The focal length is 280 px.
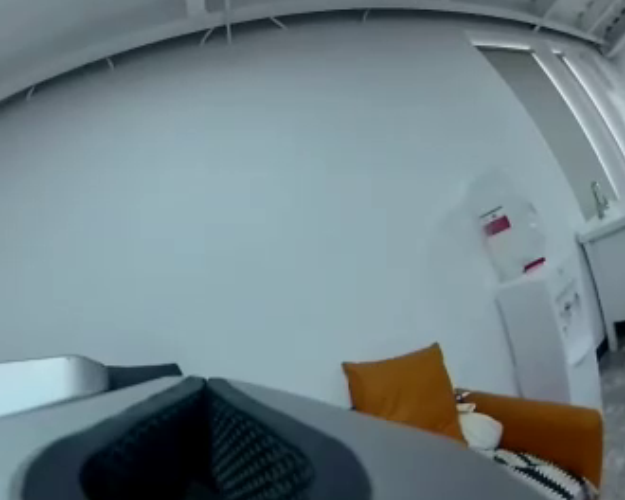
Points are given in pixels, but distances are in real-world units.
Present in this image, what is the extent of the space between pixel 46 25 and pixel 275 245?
5.966 feet

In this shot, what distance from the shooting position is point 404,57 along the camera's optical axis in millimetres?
1815

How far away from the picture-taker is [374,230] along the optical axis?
136.9cm

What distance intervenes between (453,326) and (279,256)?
872 mm

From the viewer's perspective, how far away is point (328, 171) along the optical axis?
4.572 feet

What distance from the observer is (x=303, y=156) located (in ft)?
4.535

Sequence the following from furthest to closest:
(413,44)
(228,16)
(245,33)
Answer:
1. (413,44)
2. (245,33)
3. (228,16)

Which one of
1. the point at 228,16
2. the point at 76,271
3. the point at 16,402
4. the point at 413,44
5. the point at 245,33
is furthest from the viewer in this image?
the point at 413,44

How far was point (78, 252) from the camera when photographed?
0.974 m

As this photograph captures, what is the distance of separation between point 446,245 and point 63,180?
1.946m

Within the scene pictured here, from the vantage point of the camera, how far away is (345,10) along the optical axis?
1861mm

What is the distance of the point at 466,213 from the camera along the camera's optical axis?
1543 mm

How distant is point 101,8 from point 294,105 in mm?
1274

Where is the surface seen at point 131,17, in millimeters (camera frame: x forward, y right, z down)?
(1139, -934, -1398)

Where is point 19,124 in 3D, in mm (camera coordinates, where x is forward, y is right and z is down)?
(1012, -1690, -797)

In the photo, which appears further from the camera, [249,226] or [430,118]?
[430,118]

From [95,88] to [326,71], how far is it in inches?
55.62

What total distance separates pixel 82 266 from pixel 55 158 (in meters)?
0.672

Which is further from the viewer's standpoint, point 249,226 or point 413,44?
point 413,44

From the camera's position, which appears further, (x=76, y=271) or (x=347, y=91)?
(x=347, y=91)

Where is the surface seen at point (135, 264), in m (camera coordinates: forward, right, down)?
(1.041, -0.736, 0.068)

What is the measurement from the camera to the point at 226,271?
1.142 m

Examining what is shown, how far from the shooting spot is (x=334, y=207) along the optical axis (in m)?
1.347
